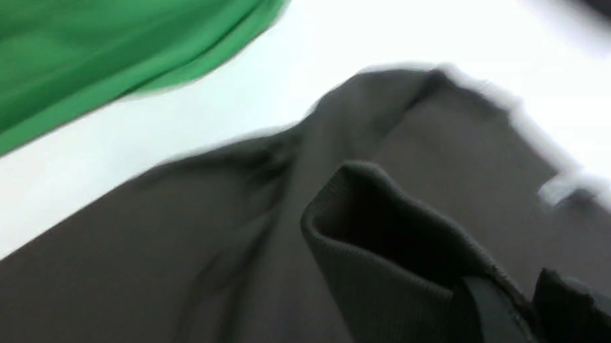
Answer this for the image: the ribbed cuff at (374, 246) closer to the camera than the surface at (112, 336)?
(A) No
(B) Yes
B

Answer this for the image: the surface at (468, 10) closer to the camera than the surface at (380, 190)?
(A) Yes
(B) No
B

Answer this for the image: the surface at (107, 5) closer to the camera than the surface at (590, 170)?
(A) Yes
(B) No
A

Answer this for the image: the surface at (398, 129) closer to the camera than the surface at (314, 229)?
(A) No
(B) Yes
A

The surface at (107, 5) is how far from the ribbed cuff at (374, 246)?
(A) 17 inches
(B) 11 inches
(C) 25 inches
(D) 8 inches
B

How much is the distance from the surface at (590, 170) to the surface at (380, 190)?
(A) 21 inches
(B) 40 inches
A

